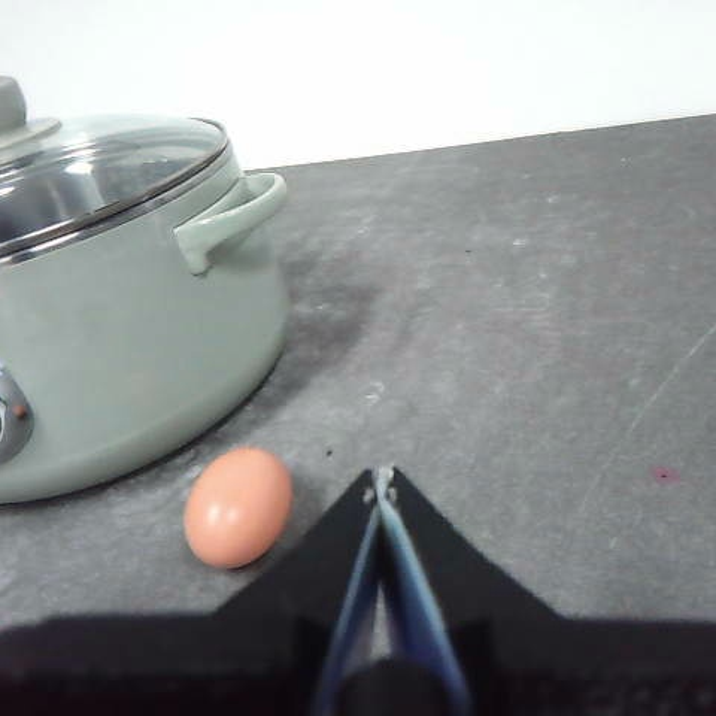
- If the image were mistakenly rotated a full 360 degrees, which side of centre would the pot side handle land on, right or left?
- Left.
- Bucketing x into two bins where bin 0 is the left half, which does the pot side handle fall in, column 0 or column 1?
- Column 0.
